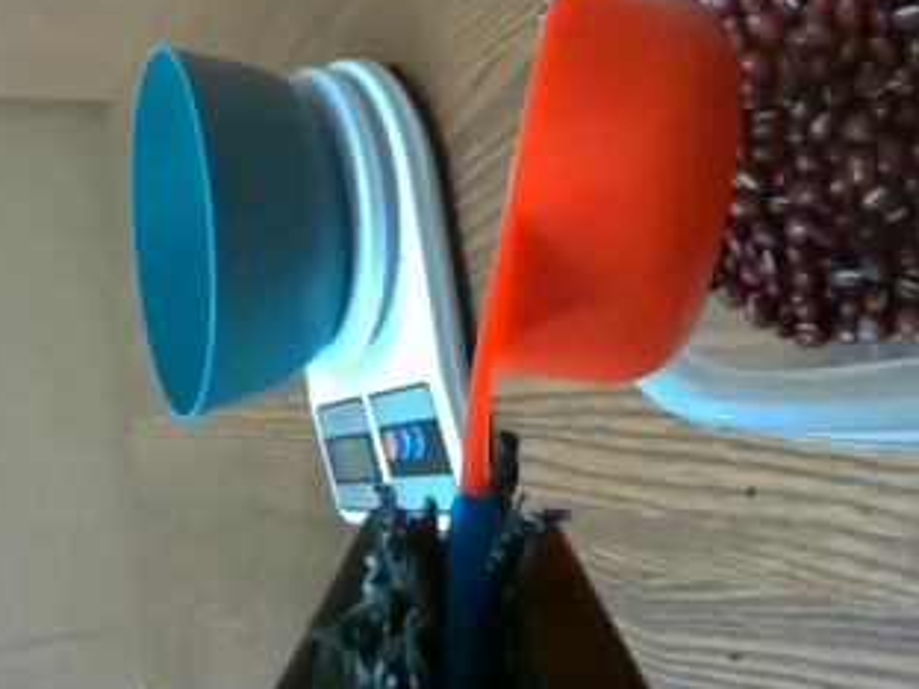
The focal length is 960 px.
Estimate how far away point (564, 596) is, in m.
0.073
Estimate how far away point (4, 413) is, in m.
1.080
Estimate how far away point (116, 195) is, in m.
1.140
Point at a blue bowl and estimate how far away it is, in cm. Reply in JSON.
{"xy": [243, 234], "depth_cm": 36.4}
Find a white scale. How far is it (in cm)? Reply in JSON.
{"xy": [387, 378], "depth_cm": 42.3}
